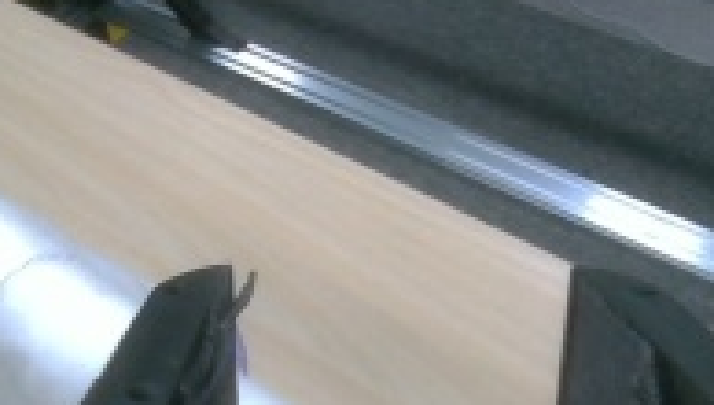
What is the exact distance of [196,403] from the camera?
7.6 cm

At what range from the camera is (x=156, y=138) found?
1.597ft

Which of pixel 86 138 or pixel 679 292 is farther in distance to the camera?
pixel 679 292

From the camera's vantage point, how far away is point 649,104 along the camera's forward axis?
141.9cm

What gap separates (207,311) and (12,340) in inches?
3.84

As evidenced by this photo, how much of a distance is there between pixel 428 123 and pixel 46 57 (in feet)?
2.94

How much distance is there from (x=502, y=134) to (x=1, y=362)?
1.26 metres

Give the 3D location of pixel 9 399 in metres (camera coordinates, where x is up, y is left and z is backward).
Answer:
(-0.045, 0.080, -0.176)

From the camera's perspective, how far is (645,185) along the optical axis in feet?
4.25

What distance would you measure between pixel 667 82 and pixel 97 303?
144.3cm

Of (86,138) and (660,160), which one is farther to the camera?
(660,160)

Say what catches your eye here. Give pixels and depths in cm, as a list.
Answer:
- cloth [5, 303]: 16.8 cm

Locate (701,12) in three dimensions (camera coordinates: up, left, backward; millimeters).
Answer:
(359, -657, -1593)

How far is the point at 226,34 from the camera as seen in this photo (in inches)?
59.29

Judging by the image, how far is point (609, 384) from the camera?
0.09 metres

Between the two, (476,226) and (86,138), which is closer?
(476,226)

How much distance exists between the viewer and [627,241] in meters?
1.22

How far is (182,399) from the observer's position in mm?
72
